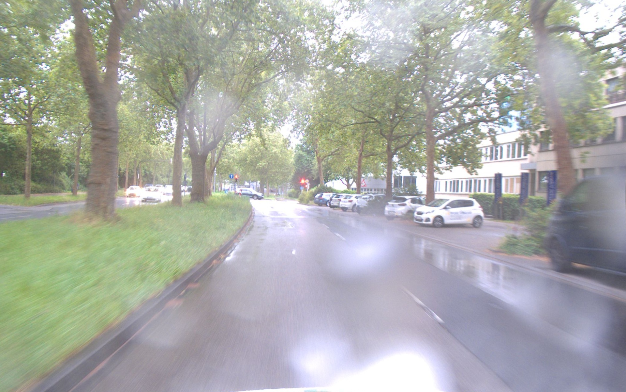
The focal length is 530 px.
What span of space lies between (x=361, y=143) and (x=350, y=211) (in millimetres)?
11744

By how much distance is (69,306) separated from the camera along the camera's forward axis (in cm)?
511

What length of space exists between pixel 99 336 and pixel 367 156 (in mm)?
50104

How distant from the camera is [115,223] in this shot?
13320 millimetres

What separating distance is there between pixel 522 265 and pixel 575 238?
172cm

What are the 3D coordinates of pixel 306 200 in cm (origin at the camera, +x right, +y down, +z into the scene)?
(-135, 84, 6314)

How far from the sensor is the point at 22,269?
6.78m

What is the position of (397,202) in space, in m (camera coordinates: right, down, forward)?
(4.61, 0.53, 30.34)

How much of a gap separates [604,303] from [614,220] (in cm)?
206

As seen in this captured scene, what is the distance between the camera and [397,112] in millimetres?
38968

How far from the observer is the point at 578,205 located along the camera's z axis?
35.4ft

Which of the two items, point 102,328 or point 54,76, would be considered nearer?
point 102,328

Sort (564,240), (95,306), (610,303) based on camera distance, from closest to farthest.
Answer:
1. (95,306)
2. (610,303)
3. (564,240)

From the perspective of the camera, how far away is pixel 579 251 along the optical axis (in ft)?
34.7

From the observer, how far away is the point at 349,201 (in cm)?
4460

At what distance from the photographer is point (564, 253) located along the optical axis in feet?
36.4

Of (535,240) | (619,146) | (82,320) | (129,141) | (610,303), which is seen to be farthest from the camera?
(129,141)

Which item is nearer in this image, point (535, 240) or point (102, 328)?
point (102, 328)

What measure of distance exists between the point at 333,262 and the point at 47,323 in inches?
290

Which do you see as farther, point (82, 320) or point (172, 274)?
point (172, 274)

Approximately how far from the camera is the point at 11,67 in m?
26.6

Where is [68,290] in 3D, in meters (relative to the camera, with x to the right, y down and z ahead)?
(-2.72, 1.01, 5.73)

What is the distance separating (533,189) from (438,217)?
19187 millimetres
